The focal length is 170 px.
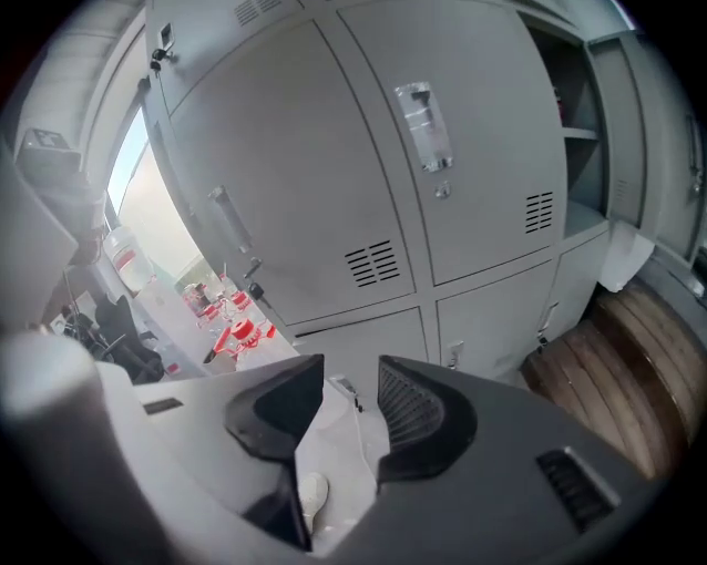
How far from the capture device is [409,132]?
0.480 ft

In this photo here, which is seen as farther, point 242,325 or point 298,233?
point 242,325

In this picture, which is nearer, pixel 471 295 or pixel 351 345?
pixel 471 295

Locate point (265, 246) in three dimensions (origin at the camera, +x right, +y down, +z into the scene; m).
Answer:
(-0.136, -0.055, 0.237)

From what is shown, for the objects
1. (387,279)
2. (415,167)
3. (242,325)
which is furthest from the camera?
(242,325)

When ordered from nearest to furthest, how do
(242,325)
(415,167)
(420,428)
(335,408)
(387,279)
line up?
(420,428) < (415,167) < (387,279) < (242,325) < (335,408)

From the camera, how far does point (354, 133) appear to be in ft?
0.499

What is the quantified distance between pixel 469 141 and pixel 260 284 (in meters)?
0.378

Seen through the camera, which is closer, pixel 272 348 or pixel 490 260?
pixel 490 260

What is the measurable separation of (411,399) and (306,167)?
24.1cm

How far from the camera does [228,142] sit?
0.152m

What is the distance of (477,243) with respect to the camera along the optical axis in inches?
8.39

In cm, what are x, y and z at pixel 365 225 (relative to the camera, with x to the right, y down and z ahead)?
(1.5, -7.6, 21.3)

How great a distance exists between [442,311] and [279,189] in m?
0.329

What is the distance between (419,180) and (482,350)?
432 mm

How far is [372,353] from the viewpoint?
360 mm

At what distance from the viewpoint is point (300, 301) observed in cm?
29.2

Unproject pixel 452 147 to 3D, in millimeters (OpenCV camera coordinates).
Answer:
(120, -161, 150)

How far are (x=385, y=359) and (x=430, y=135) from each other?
235mm

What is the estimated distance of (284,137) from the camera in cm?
15.5

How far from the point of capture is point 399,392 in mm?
83

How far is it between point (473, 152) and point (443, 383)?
249mm

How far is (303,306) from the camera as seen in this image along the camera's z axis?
297 mm
